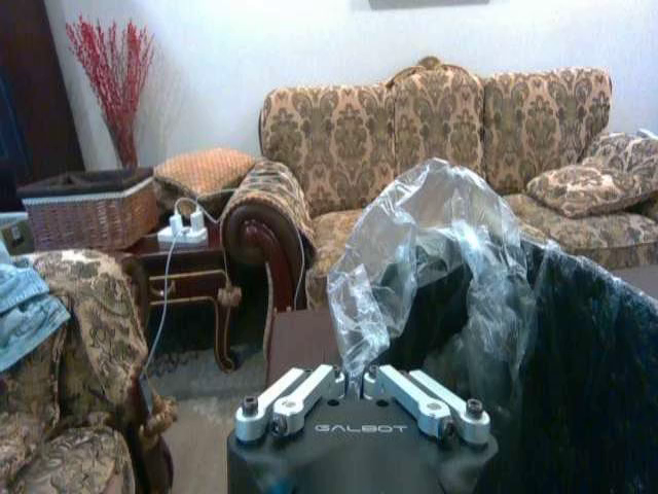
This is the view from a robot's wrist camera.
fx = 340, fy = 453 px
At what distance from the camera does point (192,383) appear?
About 1.52m.
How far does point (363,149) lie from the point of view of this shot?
About 1.89m.
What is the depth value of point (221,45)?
About 1.96m.
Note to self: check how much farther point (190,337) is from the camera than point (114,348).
About 0.75m.
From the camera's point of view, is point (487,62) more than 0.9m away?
Yep.
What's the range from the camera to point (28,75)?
About 1.68m.
